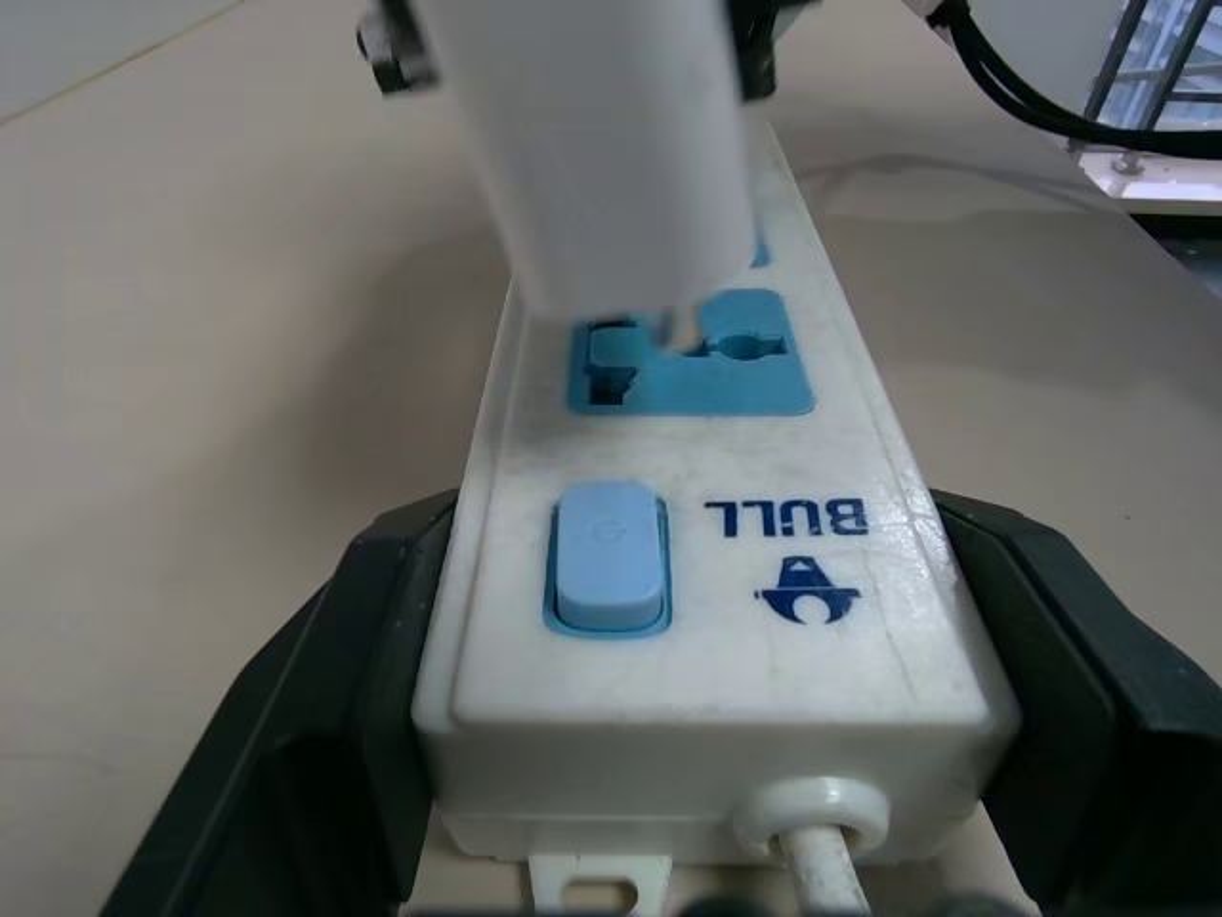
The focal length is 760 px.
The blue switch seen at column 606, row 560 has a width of 1.2 centimeters.
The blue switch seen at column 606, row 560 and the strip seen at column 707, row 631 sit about 1.2 centimeters from each other.
